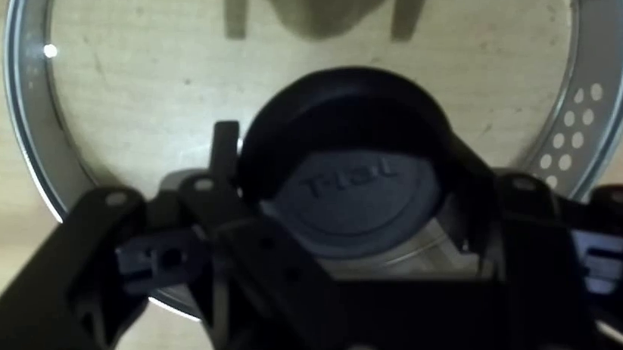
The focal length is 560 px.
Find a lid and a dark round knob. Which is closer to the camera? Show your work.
Lid: at (303, 47), depth ≈ 20.6 cm
Dark round knob: at (356, 198), depth ≈ 13.2 cm
Depths: 13.2 < 20.6
Closer to the camera: dark round knob
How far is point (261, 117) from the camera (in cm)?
13.3
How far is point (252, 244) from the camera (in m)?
0.095
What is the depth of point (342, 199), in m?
0.132
